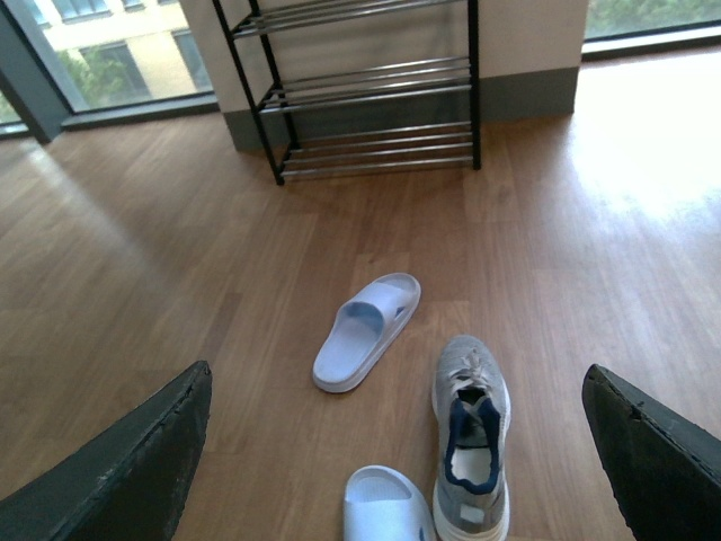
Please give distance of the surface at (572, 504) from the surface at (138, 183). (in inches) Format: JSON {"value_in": 51.1}
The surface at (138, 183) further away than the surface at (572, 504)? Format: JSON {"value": true}
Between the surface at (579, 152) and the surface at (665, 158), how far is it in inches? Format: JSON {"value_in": 6.6}
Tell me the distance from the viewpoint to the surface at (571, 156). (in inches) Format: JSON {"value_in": 40.1}
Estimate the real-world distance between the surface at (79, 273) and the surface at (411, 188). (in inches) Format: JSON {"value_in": 30.6}
